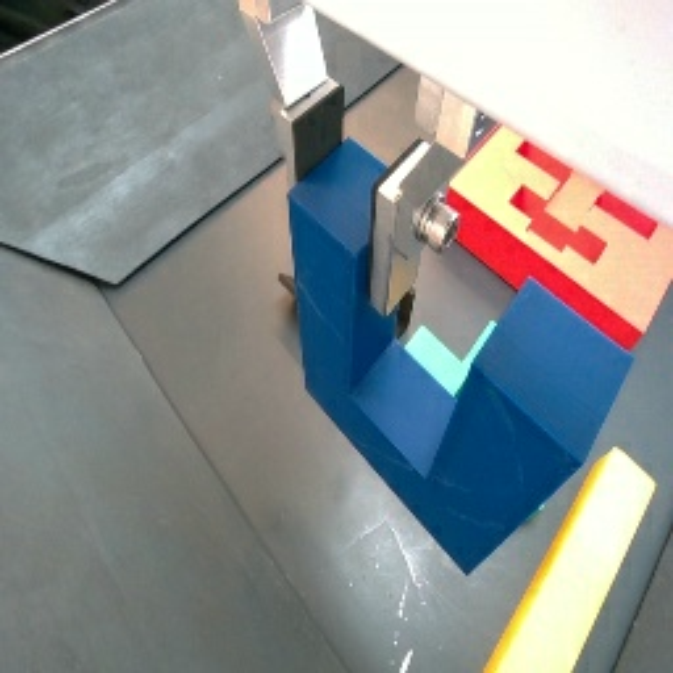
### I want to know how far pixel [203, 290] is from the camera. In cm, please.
About 48.5 cm.

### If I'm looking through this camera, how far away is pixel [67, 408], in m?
About 0.336 m.

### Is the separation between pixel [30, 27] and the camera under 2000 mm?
Yes.

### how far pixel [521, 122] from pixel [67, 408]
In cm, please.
About 37.4 cm.

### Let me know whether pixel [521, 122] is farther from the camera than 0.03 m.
Yes.

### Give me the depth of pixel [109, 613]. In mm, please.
About 249 mm.

